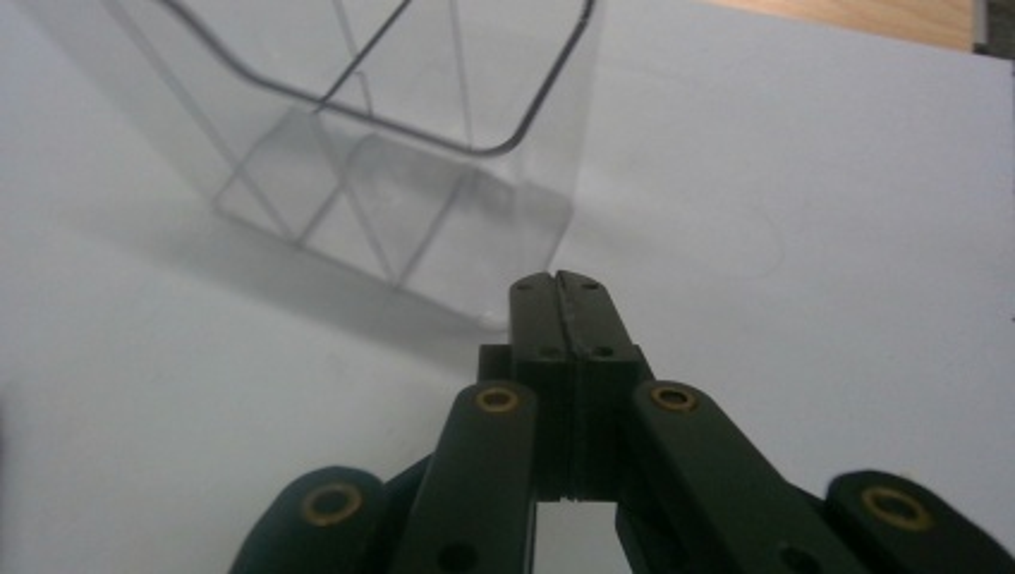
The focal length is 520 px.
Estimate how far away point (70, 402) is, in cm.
16.2
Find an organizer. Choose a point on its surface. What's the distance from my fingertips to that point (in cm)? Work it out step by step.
Where the fingertips would meet: pixel (547, 316), depth ≈ 11.2 cm
Organizer: pixel (420, 77), depth ≈ 22.3 cm
Forward = object depth - fingertip depth = 22.3 - 11.2 = 11.1 cm
Right of the fingertips ≈ -4.6 cm
Down from the fingertips ≈ -9.6 cm
Total distance = √(forward² + right² + down²) = √(11.1² + (-4.6)² + (-9.6)²) = 15.4 cm
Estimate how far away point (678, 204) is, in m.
0.192
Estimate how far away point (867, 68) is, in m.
0.222
